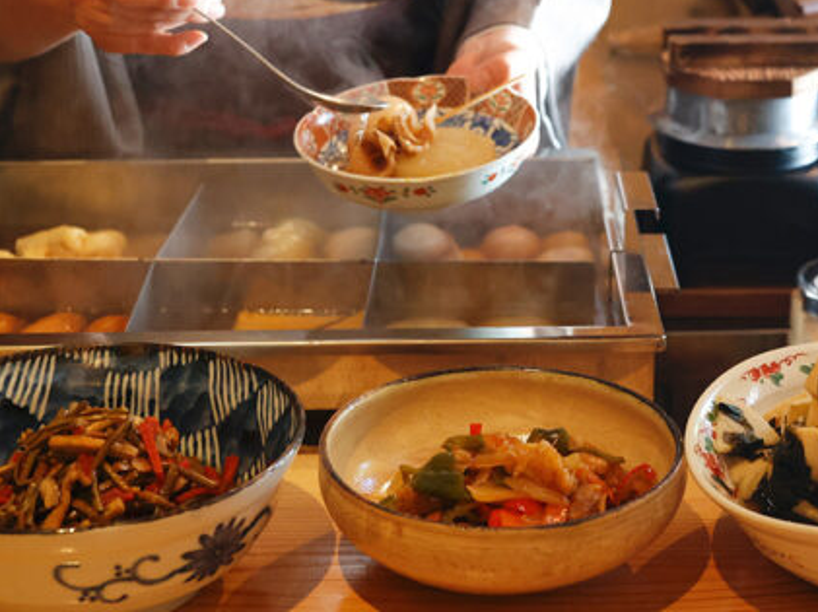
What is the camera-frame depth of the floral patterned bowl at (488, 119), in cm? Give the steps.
Edges: (293, 134), (537, 149)
Actual size across the view ~ 21.8 cm
Apparent size = sqrt((537 - 293)**2 + (149 - 134)**2) = 244 px
Focal length ~ 1420 px
Distance from the camera = focal length * actual size / apparent size = 1420 * 21.8 / 244 = 126.9 cm
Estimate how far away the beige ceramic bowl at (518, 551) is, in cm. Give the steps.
Edges: (318, 480), (685, 480)
Actual size across the view ~ 23.2 cm
Apparent size = 685 - 318 = 367 px
Distance from the camera = focal length * actual size / apparent size = 1420 * 23.2 / 367 = 89.8 cm
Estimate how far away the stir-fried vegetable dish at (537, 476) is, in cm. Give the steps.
Edges: (397, 470), (654, 486)
Actual size across the view ~ 15.6 cm
Apparent size = sqrt((654 - 397)**2 + (486 - 470)**2) = 257 px
Distance from the camera = focal length * actual size / apparent size = 1420 * 15.6 / 257 = 86.2 cm
